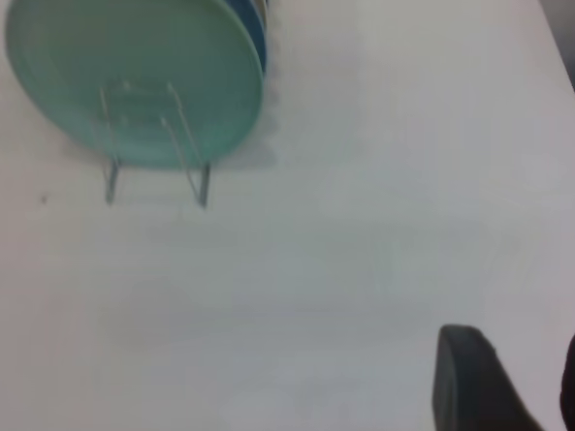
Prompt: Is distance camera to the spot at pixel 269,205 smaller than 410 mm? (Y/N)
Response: N

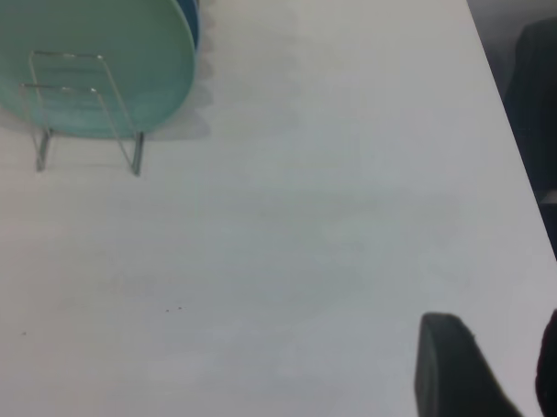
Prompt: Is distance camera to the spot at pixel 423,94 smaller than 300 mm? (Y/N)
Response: N

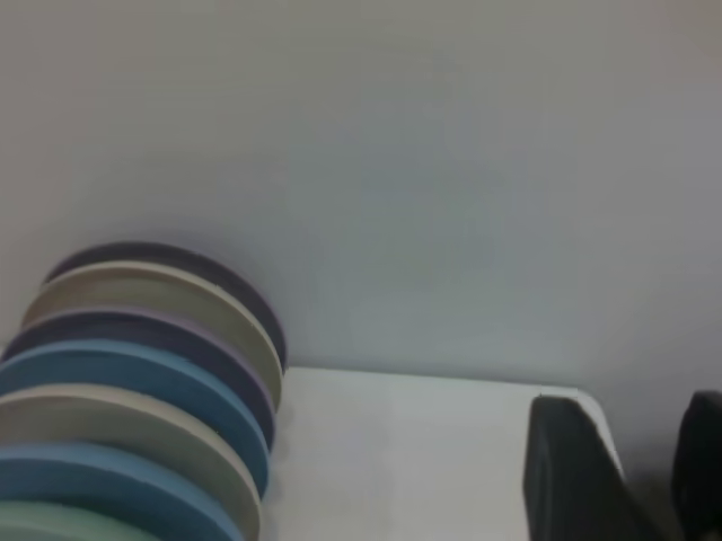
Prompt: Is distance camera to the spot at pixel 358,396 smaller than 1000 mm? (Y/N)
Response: Y

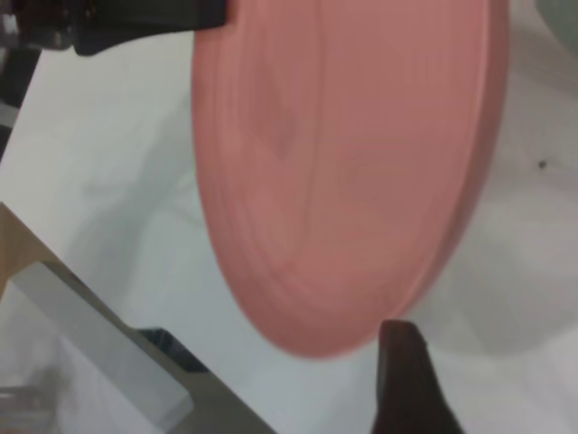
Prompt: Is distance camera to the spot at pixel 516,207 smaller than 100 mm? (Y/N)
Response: N

